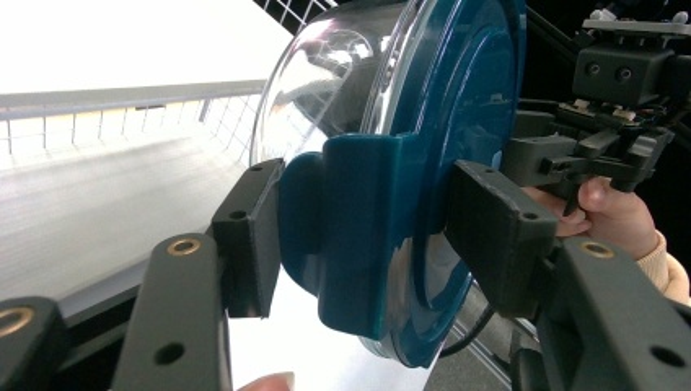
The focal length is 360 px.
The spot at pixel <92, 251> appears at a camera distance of 31 centimetres.
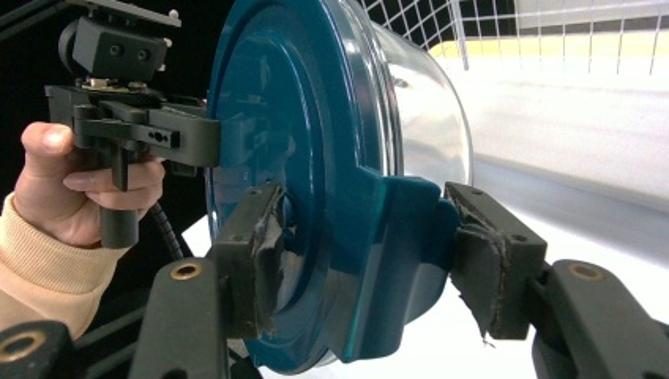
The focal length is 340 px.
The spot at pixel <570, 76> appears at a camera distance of 38 centimetres.
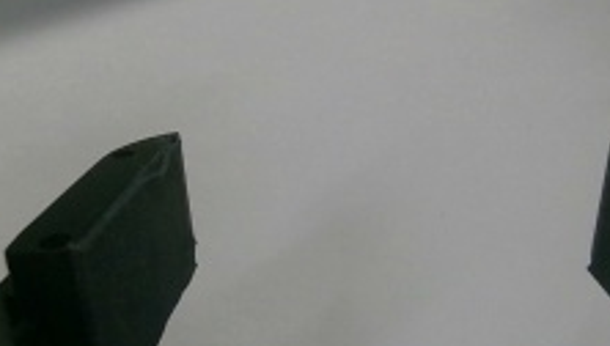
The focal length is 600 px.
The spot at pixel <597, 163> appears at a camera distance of 23 centimetres.
